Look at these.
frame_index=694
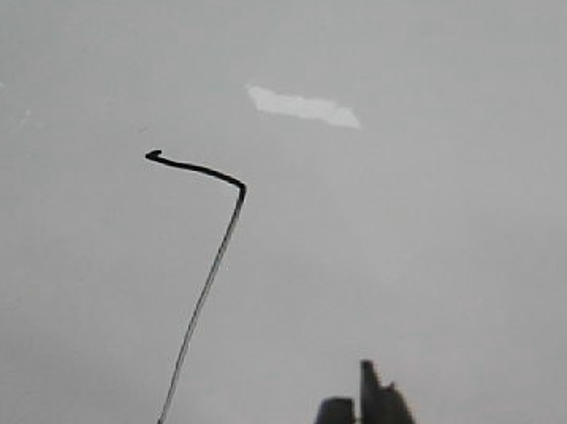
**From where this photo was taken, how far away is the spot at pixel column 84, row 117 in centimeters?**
52.1cm

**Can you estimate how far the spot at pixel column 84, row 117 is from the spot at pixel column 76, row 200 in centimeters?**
5.3cm

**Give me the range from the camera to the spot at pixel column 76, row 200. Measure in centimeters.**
52.1cm

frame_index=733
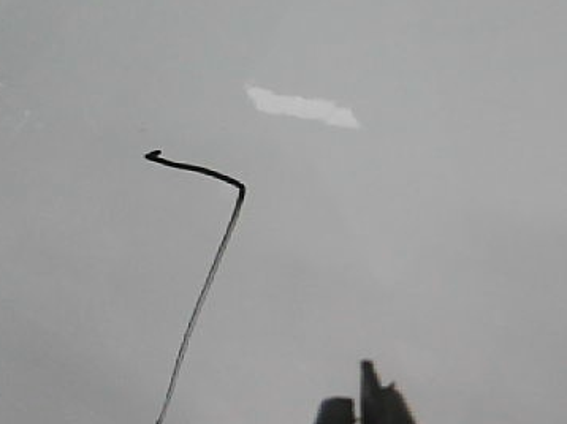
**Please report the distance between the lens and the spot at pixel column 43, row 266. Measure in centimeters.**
53.1cm

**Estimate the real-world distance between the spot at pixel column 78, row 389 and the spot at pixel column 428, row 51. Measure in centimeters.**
30.6cm

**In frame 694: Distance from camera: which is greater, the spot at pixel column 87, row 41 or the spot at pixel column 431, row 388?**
The spot at pixel column 87, row 41

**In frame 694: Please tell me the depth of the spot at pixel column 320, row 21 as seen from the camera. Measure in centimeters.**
43.6cm

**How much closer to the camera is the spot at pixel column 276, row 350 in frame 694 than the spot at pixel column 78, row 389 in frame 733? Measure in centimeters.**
7.7cm

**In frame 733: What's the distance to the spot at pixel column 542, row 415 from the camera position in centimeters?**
34.4cm

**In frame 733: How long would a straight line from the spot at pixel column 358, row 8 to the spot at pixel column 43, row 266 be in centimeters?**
26.8cm

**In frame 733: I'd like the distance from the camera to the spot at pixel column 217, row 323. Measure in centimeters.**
45.7cm

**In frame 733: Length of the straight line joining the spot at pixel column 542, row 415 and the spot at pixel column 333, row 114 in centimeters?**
19.0cm

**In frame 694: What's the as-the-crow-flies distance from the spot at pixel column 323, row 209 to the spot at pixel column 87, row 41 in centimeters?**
20.7cm

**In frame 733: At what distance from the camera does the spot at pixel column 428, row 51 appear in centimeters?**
39.9cm

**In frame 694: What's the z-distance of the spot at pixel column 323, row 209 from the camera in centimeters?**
42.5cm

